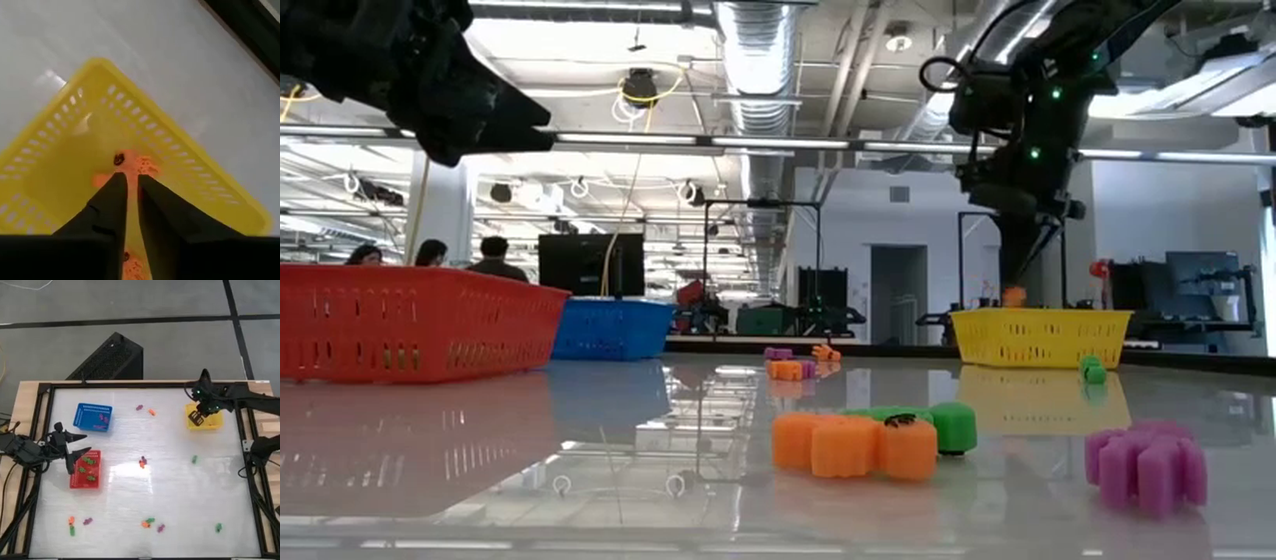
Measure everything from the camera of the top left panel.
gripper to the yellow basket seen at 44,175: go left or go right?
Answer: For the yellow basket seen at 44,175, it's left.
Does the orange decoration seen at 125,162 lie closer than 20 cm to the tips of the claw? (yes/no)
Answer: Yes
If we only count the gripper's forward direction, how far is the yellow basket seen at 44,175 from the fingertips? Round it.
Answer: 8 cm ahead.
